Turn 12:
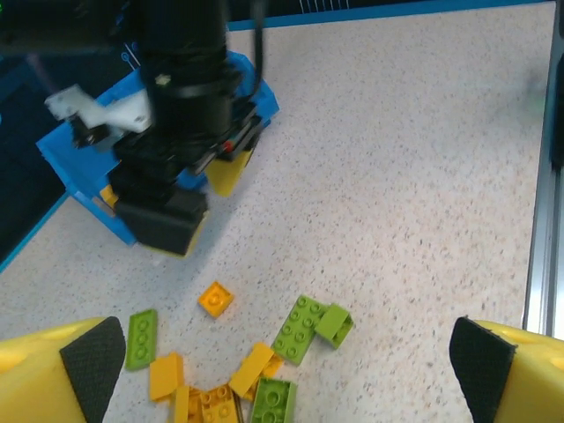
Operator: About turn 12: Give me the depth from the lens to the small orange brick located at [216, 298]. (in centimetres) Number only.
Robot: 39.5
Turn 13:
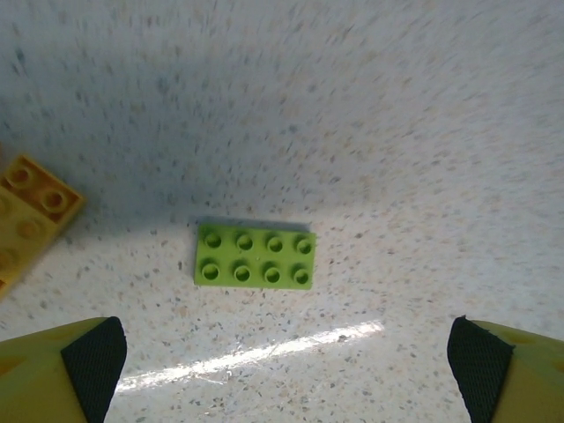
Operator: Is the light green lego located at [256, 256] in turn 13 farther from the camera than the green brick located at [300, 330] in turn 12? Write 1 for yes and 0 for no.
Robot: 0
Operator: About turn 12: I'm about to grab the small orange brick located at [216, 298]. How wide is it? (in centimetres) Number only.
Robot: 3.4
